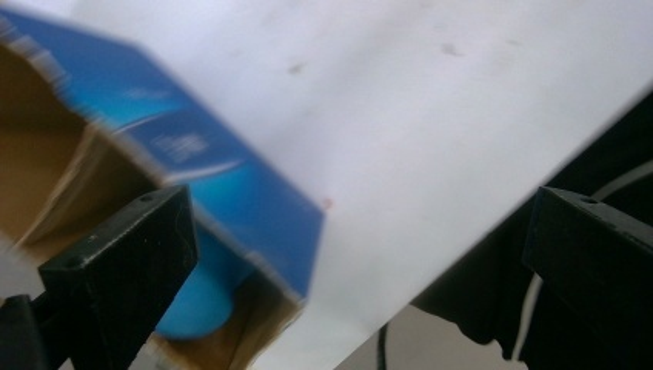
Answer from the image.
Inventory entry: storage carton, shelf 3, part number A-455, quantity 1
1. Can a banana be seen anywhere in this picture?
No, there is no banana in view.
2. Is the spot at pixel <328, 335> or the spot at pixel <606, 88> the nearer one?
the spot at pixel <606, 88>
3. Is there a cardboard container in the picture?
Yes, there is a cardboard container on the left side.
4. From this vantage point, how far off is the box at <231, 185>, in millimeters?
239 millimetres
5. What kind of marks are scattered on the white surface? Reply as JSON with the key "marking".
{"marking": "small dark spots or smudges"}
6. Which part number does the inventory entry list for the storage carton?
The entry lists part number A-455.
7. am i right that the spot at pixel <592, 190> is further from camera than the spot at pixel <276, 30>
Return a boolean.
true
